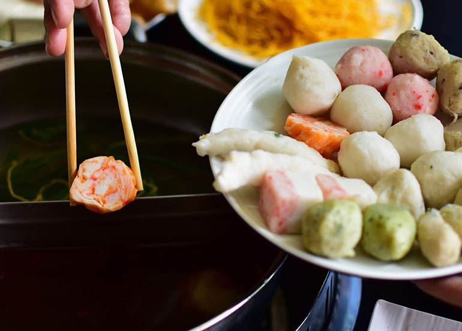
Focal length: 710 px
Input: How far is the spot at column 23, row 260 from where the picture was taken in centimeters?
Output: 41.9
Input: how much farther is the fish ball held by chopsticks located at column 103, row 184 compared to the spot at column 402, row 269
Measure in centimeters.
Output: 7.4
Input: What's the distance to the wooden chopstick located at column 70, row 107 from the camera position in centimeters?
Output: 35.6
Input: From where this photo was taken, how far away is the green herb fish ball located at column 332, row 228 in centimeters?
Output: 29.6
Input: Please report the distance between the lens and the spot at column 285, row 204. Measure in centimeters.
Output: 30.8
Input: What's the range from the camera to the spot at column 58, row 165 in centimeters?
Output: 49.6
